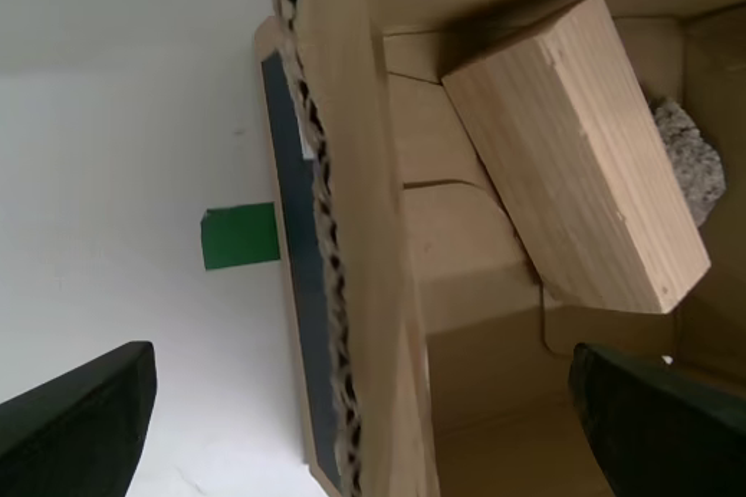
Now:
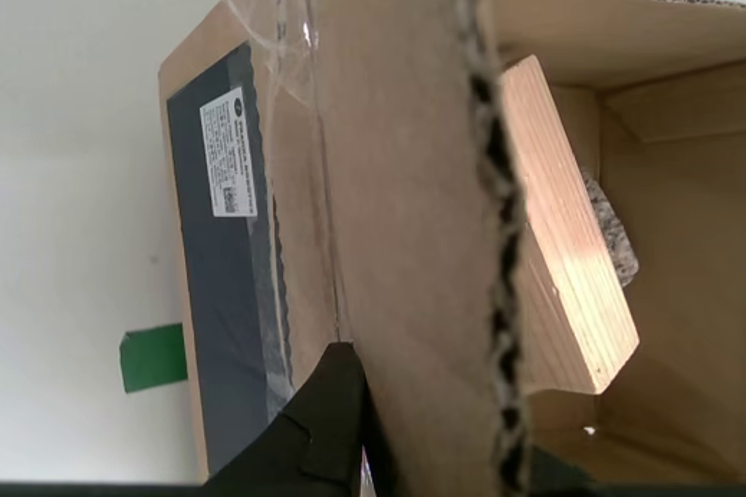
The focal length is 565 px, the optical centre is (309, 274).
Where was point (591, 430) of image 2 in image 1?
[669, 359]
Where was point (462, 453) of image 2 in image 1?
on the gripper
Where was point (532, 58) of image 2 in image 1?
out of view
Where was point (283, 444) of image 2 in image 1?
on the gripper
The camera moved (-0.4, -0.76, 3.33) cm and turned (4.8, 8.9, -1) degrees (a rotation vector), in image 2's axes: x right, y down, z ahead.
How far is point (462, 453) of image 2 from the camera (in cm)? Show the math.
Same point in image 1: it moves with the camera, so can't triangulate
Estimated depth ~ 6.0 cm
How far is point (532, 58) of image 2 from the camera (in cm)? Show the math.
Same point in image 1: out of view, so can't triangulate
Estimated depth ~ 20.5 cm
